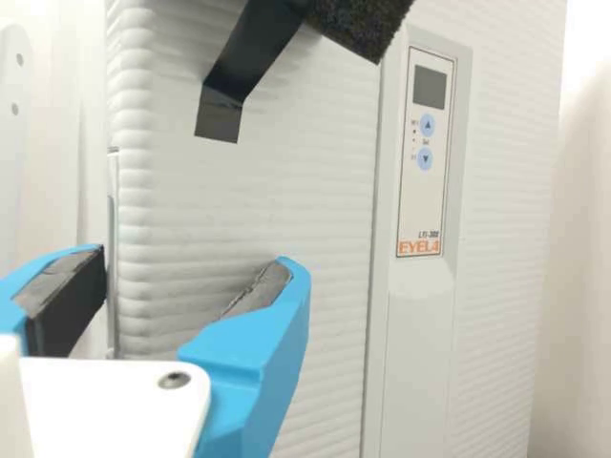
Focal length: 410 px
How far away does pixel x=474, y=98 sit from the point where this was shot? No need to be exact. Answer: ~18 cm
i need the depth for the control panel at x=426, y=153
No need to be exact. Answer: ~17 cm
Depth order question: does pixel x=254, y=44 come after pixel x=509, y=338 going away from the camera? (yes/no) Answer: No
